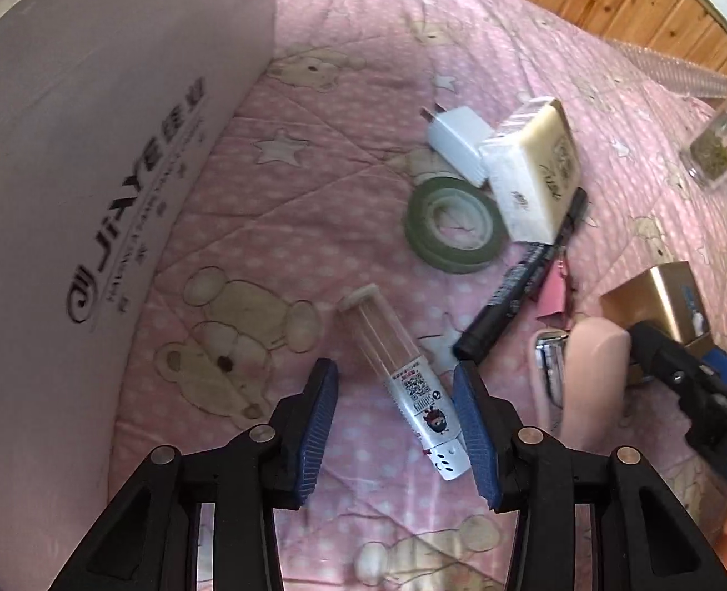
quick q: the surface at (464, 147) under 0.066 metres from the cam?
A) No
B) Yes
A) No
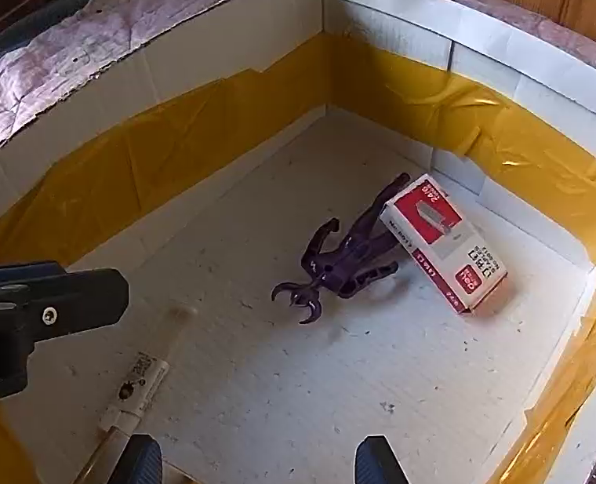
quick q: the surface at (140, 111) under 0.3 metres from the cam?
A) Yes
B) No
A) Yes
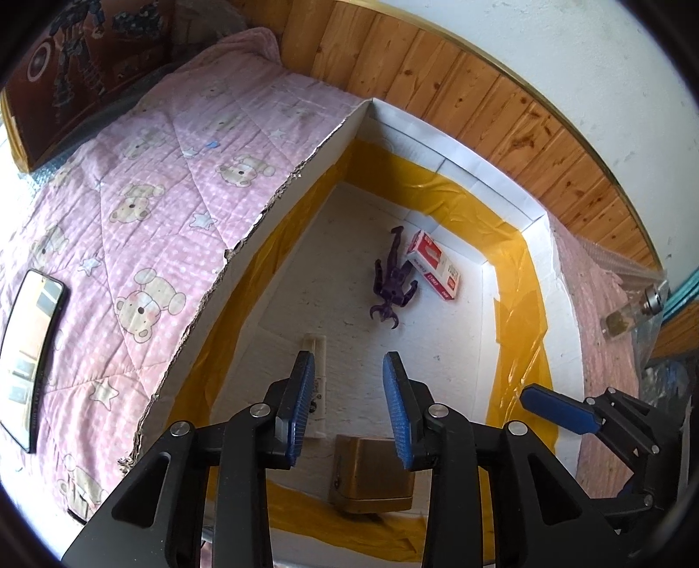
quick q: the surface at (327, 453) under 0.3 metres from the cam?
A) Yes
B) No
A) Yes
